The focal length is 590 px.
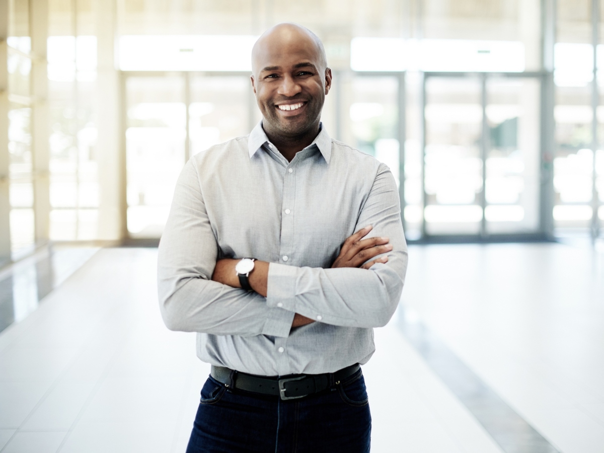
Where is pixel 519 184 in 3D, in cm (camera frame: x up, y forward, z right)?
(71, 1001, 369)

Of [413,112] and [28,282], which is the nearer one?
[28,282]

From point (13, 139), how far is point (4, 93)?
19.5 inches

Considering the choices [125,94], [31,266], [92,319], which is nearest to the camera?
[92,319]

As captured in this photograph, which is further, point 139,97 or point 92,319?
point 139,97

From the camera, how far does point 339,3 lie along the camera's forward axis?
9531 mm

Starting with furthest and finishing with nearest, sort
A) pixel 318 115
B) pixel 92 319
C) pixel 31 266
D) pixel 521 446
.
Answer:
pixel 31 266 → pixel 92 319 → pixel 521 446 → pixel 318 115

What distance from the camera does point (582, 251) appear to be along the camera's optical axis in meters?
8.73

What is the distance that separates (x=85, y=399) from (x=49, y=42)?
13.9 feet

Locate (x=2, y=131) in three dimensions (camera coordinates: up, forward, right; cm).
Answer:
(94, 580, -295)

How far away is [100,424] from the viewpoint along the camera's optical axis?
3084mm

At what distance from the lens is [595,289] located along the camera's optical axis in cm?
615

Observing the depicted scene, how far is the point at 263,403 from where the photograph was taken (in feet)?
4.52

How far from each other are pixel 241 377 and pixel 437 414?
2.13 m

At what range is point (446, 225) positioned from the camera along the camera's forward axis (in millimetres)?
9891

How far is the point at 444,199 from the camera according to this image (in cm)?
987

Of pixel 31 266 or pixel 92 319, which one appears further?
pixel 31 266

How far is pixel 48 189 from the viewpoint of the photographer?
6.44 meters

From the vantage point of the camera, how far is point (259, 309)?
4.59 ft

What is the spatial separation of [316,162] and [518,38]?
9568mm

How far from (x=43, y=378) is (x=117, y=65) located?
6554 mm

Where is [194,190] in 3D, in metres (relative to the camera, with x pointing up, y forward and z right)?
(0.09, 1.48, -0.27)

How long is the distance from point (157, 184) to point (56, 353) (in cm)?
565
